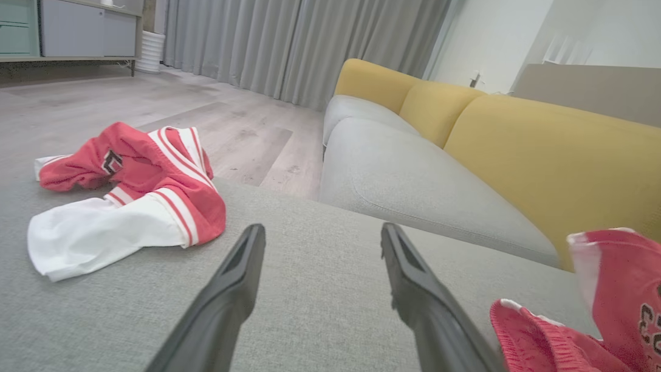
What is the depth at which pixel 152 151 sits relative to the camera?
0.964 feet

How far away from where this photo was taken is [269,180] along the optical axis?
1394 millimetres

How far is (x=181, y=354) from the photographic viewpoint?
0.180 ft

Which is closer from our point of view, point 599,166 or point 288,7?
point 599,166

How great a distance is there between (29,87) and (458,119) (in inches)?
93.63

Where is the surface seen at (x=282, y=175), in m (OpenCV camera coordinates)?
(-0.243, -0.049, 1.498)

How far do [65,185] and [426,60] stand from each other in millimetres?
3809

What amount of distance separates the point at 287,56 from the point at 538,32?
8.365ft

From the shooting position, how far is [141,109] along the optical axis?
5.919ft

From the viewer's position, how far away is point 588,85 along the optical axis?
1.255 meters

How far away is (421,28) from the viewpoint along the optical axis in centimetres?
342.3

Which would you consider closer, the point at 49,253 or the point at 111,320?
the point at 111,320

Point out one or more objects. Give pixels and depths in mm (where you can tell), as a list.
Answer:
- yellow backrest (570, 158): 828 mm
- shorts (613, 335)

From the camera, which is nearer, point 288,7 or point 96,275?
point 96,275

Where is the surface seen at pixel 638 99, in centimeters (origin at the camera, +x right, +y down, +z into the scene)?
(105.6, -29.7, 101.5)

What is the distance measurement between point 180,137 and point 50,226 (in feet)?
0.486

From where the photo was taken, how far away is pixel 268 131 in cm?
217.8

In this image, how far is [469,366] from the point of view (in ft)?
0.185
